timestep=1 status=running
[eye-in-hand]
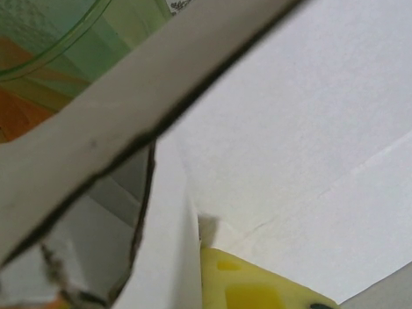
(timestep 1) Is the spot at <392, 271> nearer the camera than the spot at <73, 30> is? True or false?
False.
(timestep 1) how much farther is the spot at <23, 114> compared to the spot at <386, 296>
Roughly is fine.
About 8 cm.
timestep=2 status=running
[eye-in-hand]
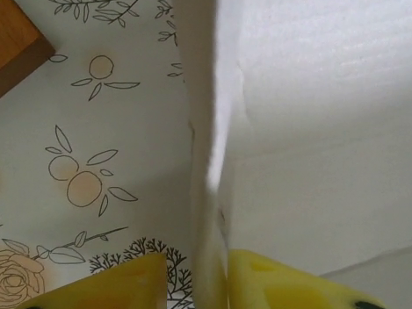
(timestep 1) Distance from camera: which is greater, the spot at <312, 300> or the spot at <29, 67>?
The spot at <29, 67>.
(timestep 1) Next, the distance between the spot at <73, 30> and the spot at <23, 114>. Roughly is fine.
About 13 cm.
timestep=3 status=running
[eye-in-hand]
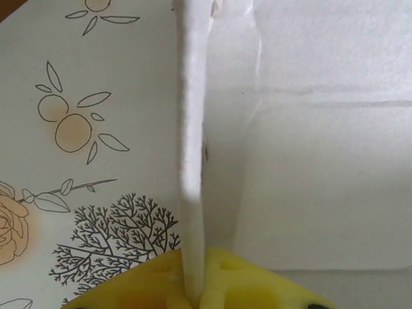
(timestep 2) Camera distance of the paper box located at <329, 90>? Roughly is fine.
About 13 cm.
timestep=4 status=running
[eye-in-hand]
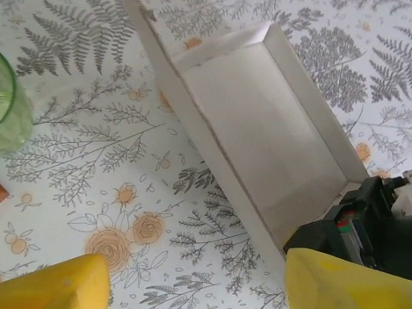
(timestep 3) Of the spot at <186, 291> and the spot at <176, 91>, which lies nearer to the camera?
The spot at <186, 291>.
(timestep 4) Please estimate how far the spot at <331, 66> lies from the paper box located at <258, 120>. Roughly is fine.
About 13 cm.
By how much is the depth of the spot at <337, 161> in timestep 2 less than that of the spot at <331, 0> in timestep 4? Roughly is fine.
29 cm.
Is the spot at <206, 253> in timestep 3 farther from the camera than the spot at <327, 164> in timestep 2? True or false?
False.
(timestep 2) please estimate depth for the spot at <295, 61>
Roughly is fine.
About 13 cm.
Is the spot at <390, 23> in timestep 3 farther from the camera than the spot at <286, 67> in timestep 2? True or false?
False.
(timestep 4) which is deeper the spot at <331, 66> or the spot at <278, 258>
The spot at <331, 66>.
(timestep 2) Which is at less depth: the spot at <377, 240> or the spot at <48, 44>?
The spot at <48, 44>.
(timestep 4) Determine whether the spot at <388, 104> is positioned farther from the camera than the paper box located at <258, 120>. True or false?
True.
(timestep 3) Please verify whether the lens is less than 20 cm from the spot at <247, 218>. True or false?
True.
